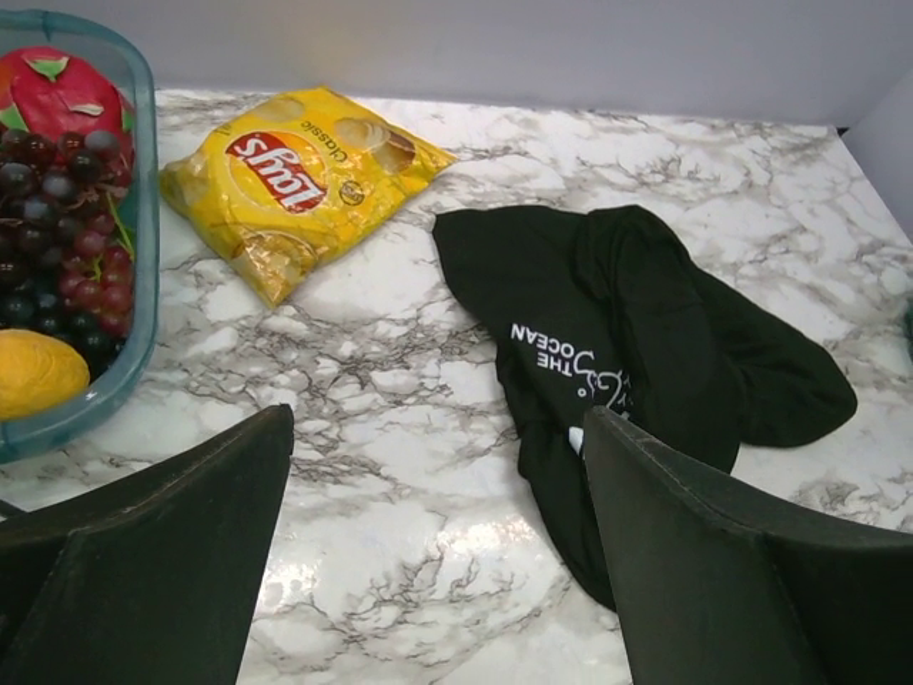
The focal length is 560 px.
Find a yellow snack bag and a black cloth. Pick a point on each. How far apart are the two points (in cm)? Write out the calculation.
Yellow snack bag: pixel (283, 189), depth ≈ 47.8 cm
Black cloth: pixel (597, 307), depth ≈ 52.6 cm
Offset across the image ≈ 29.7 cm
Depth offset = 52.6 - 47.8 = 4.8 cm
Straight-line distance = √(offset across the image² + depth offset²) = √(29.7² + 4.8²) = 30.1 cm
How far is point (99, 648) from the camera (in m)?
0.072
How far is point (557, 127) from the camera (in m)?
0.664
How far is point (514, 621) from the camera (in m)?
0.399
